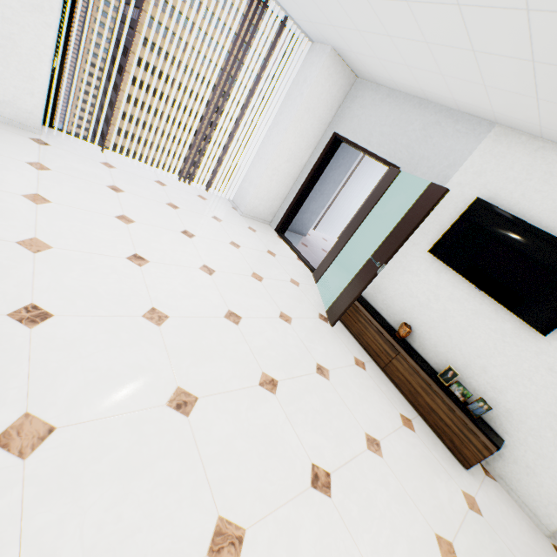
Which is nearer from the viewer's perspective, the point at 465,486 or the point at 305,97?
the point at 465,486

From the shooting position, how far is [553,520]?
8.64 feet

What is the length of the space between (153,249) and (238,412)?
191 centimetres

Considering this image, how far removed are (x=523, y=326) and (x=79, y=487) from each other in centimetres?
387

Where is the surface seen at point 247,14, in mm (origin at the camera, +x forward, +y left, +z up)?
(57000, 6323, 54061)

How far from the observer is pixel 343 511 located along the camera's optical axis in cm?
177

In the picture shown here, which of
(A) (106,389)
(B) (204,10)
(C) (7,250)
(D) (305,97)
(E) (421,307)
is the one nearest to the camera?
(A) (106,389)

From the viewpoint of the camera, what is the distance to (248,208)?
5402mm

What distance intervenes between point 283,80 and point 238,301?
14.0 feet

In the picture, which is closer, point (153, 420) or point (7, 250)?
point (153, 420)

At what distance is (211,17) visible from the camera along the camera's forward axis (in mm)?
54656

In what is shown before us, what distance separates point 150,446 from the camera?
1.49 metres

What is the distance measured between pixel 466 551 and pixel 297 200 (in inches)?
199

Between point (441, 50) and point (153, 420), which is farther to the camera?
point (441, 50)

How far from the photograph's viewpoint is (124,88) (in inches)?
2165

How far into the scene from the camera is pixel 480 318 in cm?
319

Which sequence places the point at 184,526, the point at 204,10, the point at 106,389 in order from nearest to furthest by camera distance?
the point at 184,526 → the point at 106,389 → the point at 204,10

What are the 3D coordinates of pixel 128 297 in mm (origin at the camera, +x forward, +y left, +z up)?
(2232, 1203, -150)

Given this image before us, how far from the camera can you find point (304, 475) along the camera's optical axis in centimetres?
182

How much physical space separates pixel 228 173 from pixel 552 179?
4945mm

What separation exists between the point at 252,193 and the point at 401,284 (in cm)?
308

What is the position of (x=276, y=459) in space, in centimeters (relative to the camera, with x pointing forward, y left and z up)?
(181, 1, -118)

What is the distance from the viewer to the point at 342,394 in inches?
106
